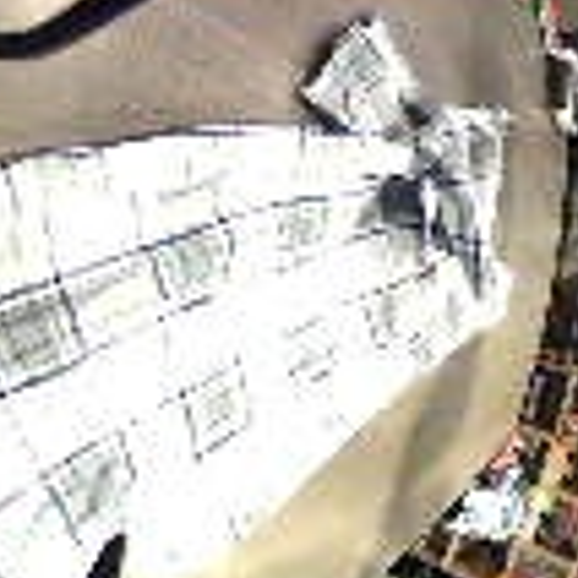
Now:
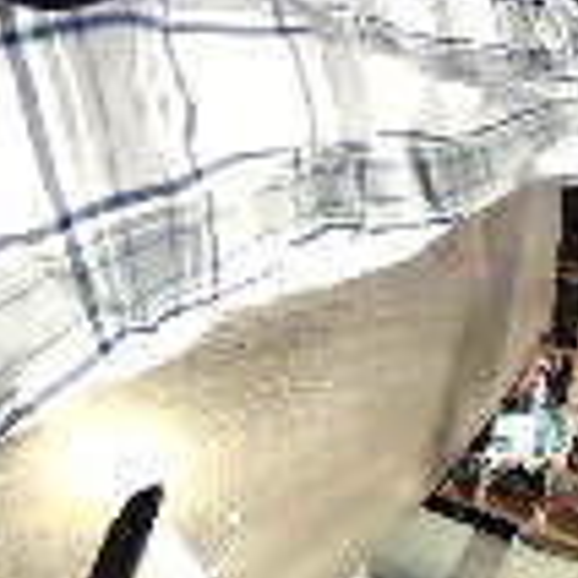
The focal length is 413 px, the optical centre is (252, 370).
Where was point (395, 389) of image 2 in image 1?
[368, 506]
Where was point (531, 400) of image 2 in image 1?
[503, 478]
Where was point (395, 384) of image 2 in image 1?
[369, 503]
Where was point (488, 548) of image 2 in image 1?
out of view
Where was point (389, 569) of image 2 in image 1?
out of view
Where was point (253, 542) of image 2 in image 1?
out of view
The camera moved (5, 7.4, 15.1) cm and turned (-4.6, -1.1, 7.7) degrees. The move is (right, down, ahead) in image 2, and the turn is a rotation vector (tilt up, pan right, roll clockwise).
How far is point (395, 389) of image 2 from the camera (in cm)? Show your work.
Match in image 1: (368, 506)
Lens distortion: too large to triangulate
Depth by eye ≈ 24.4 cm
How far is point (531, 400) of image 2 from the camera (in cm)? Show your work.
Match in image 1: (503, 478)
Lens distortion: too large to triangulate
Depth by eye ≈ 150.5 cm
